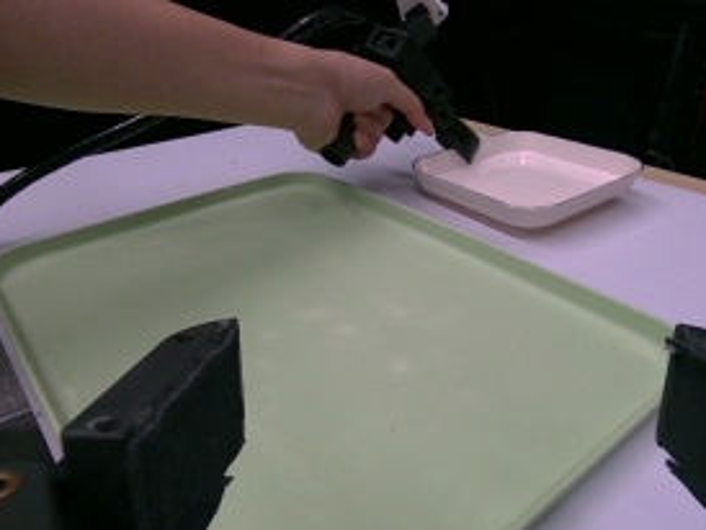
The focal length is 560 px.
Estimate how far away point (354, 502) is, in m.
0.218
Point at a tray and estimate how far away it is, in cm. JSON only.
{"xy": [452, 376], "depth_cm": 28.1}
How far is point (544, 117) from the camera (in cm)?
182.2
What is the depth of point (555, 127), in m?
1.812
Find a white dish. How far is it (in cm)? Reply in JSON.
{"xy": [539, 176], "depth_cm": 52.5}
